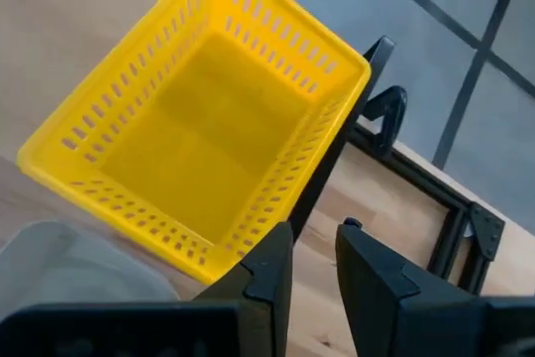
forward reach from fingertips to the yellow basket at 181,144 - 10.8 cm
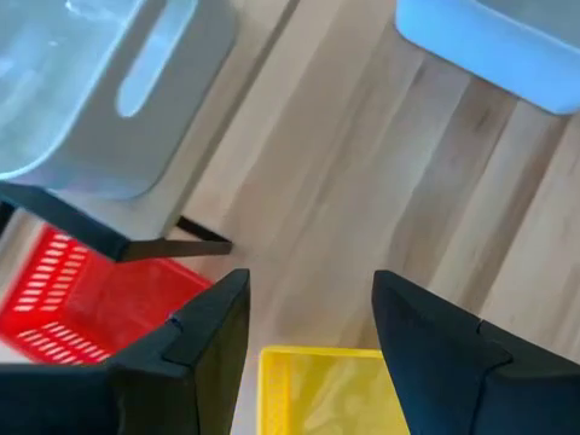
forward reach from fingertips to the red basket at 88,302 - 20.2 cm
